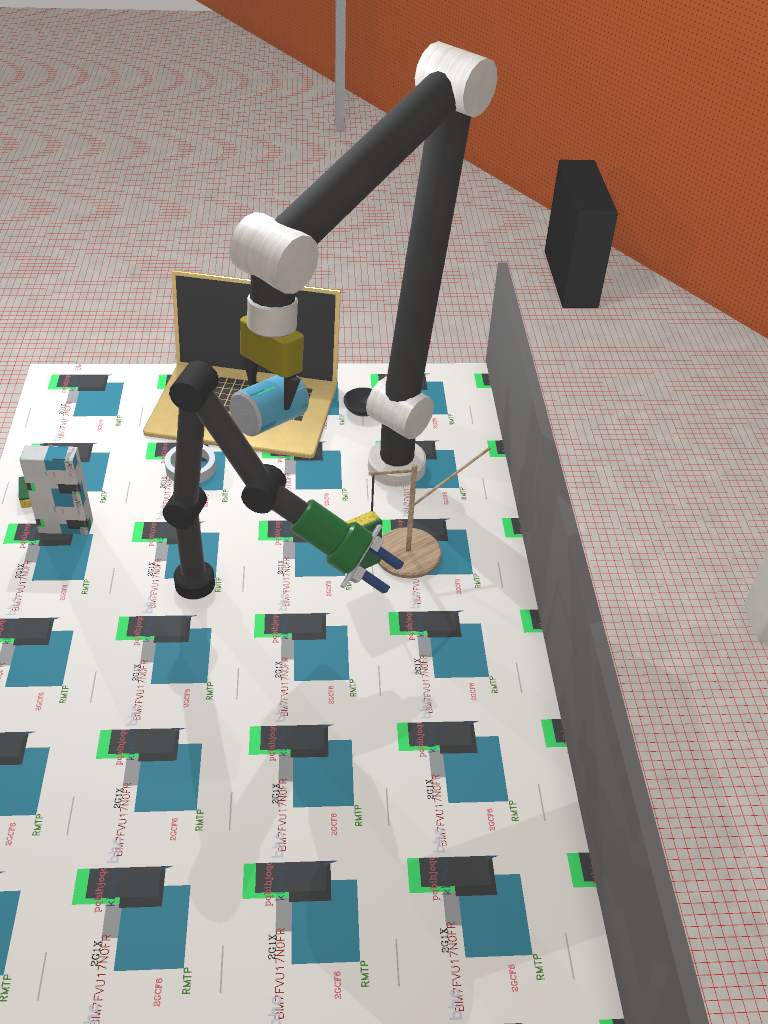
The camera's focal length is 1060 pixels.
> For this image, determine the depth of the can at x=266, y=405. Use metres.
Maybe 1.63 meters.
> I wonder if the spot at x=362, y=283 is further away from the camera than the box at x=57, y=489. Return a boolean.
True
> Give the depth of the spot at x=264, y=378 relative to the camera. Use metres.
That's 2.30 meters.
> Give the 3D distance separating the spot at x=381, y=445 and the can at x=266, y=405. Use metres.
Approximately 0.47 meters.
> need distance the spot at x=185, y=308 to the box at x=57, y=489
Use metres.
About 0.56 meters.
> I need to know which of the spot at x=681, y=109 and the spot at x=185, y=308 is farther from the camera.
The spot at x=681, y=109 sits farther back.
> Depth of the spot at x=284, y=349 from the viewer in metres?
It's 1.57 meters away.
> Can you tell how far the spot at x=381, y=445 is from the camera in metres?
I'd say 2.06 meters.
